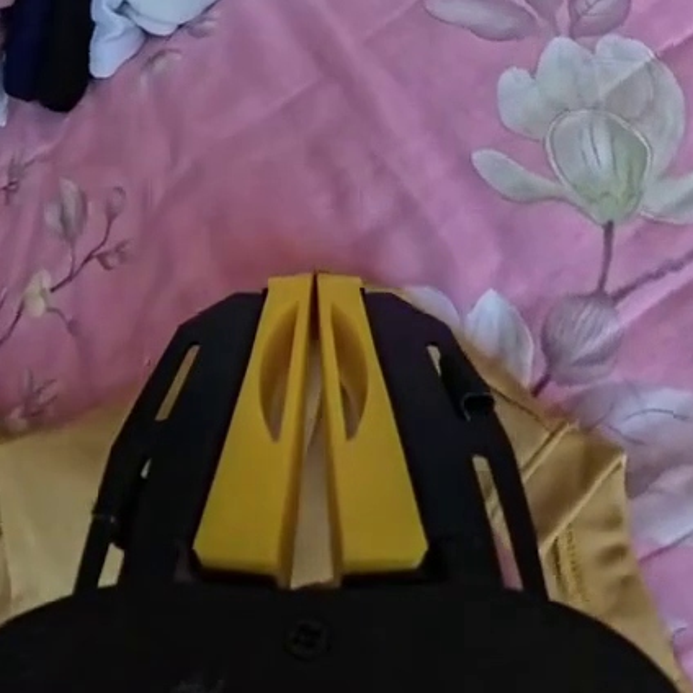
depth of the point at (634, 599) (centimeters) = 14.6
viewer distance to the point at (507, 301) (centimeters) = 17.5
camera-to-point at (451, 58) distance (centimeters) = 18.6
the point at (378, 522) vs the point at (210, 54) farther = point at (210, 54)
Euclidean distance the point at (136, 136) to the point at (507, 301) (centimeters) = 23.3
